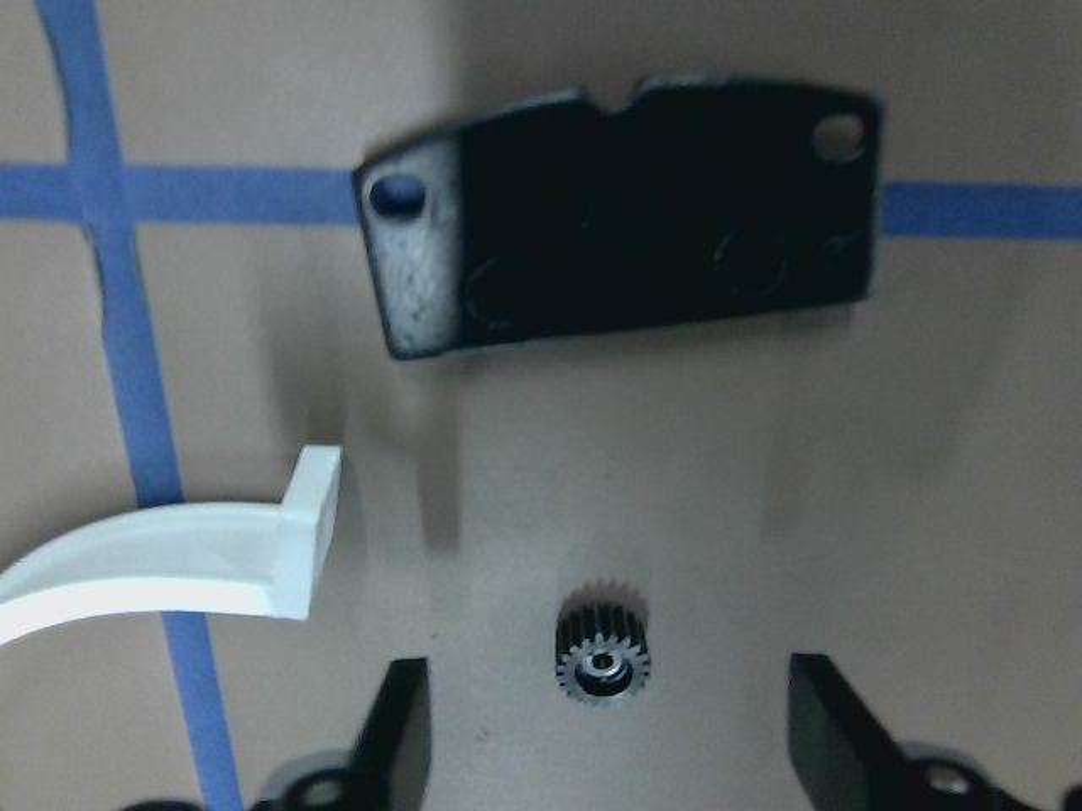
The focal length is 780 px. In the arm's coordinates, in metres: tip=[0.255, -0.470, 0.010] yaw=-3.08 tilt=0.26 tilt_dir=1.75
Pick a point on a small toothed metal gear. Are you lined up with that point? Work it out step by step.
Small toothed metal gear: pixel (604, 642)
Spot straight below the gripper: (599, 642)
Error right in the image ≈ 0.001 m
Error up in the image ≈ 0.000 m
Image right, in the arm's axes = (cos(yaw), sin(yaw)) = (cos(-3.08), sin(-3.08)) = (-0.998, -0.062)
Image up, in the arm's axes = (-sin(yaw), cos(yaw)) = (0.062, -0.998)
Move = error right * image right + error up * image up = 0.001 * (-0.998, -0.062) + 0.000 * (0.062, -0.998) = (-0.001, 0.000) m
Target = tip + move = (0.255, -0.470) + (-0.001, 0.000) = (0.254, -0.470) m
Distance to move = sqrt((-0.001)^2 + 0.000^2) = 0.001 m
Lined up (within 0.02 m)? 0.001 < 0.02, so yes
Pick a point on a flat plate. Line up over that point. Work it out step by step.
Flat plate: pixel (617, 210)
Spot straight below the gripper: (599, 642)
Error right in the image ≈ 0.003 m
Error up in the image ≈ 0.094 m
Image right, in the arm's axes = (cos(yaw), sin(yaw)) = (cos(-3.08), sin(-3.08)) = (-0.998, -0.062)
Image up, in the arm's axes = (-sin(yaw), cos(yaw)) = (0.062, -0.998)
Move = error right * image right + error up * image up = 0.003 * (-0.998, -0.062) + 0.094 * (0.062, -0.998) = (0.003, -0.094) m
Target = tip + move = (0.255, -0.470) + (0.003, -0.094) = (0.258, -0.564) m
Distance to move = sqrt(0.003^2 + (-0.094)^2) = 0.094 m
Lined up to begin with (within 0.02 m)? 0.094 >= 0.02, so no
